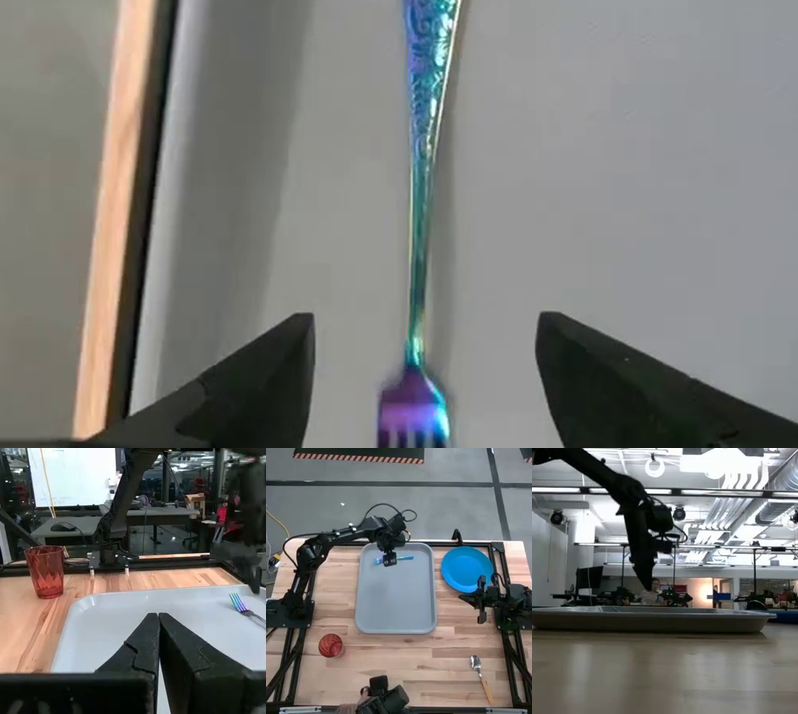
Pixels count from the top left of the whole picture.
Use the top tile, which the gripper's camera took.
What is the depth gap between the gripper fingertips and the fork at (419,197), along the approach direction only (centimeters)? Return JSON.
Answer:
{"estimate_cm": 5}
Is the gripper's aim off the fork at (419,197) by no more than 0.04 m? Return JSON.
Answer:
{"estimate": true}
